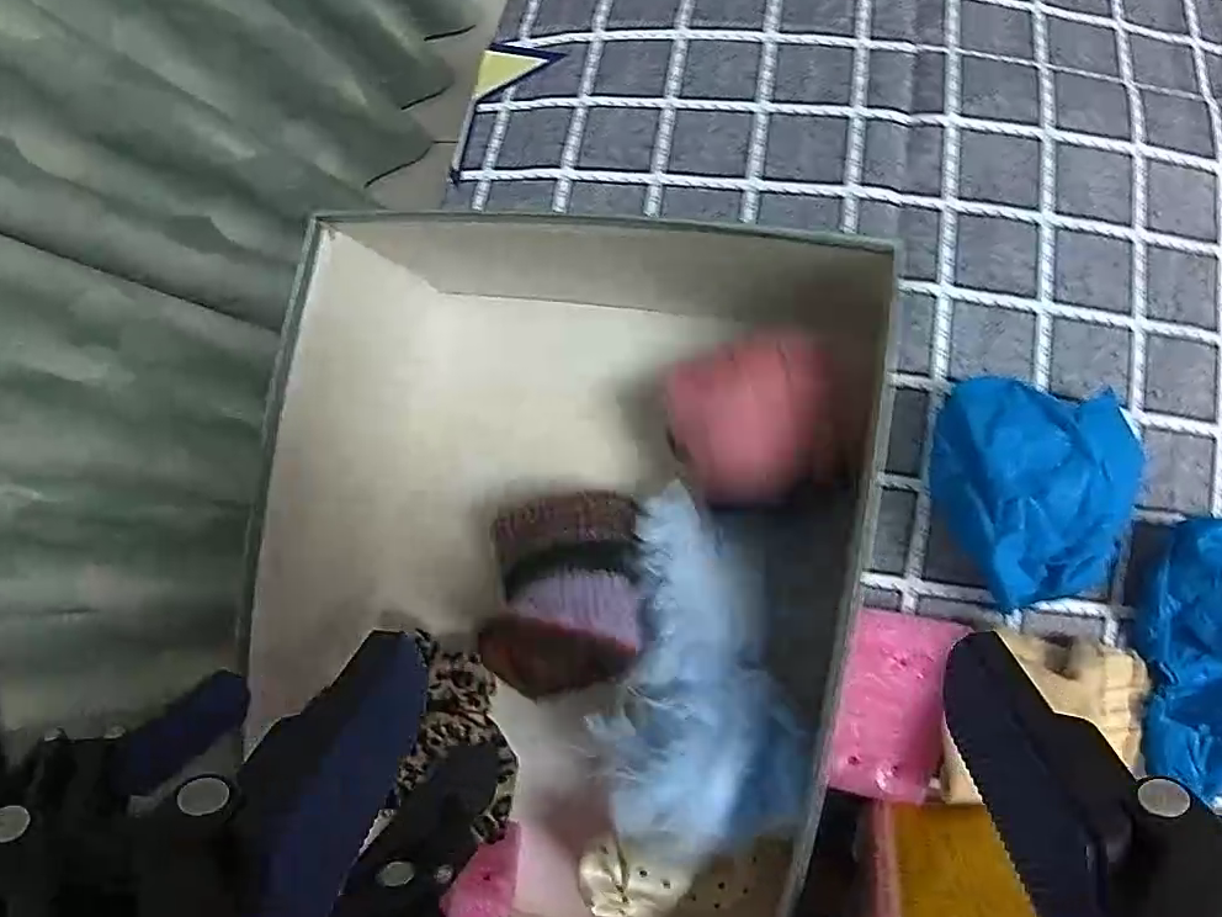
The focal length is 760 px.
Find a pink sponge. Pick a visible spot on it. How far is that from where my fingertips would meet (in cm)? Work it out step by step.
Where the fingertips would meet: at (688, 643), depth ≈ 12.9 cm
Pink sponge: at (760, 418), depth ≈ 24.7 cm
Forward = object depth - fingertip depth = 24.7 - 12.9 = 11.8 cm
Right of the fingertips ≈ 2.4 cm
Down from the fingertips ≈ -4.1 cm
Distance = √(forward² + right² + down²) = √(11.8² + 2.4² + (-4.1)²) = 12.7 cm
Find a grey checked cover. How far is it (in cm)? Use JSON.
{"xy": [1130, 67], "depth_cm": 27.7}
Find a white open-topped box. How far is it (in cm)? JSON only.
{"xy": [466, 367], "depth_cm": 32.7}
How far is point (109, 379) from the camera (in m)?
0.614
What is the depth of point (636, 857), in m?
0.226
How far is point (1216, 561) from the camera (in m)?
0.213
